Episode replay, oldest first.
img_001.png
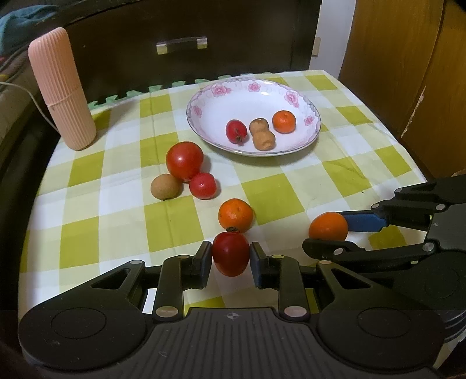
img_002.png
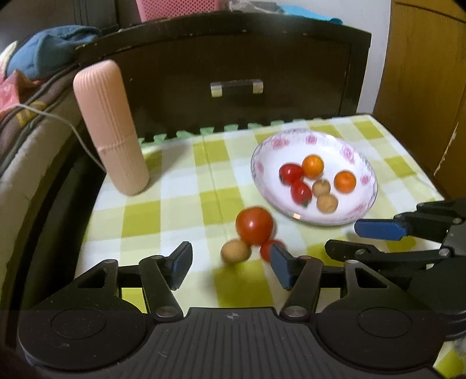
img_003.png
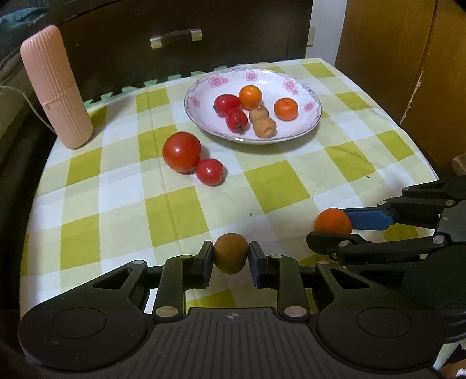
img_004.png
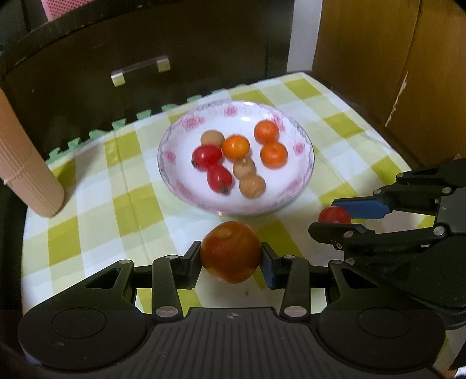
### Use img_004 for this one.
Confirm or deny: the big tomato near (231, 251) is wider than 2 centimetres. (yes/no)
Yes.

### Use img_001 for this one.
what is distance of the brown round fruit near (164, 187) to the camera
It's roughly 21.7 centimetres from the lens.

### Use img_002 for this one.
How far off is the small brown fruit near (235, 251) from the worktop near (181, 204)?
Best guess: 11.1 centimetres.

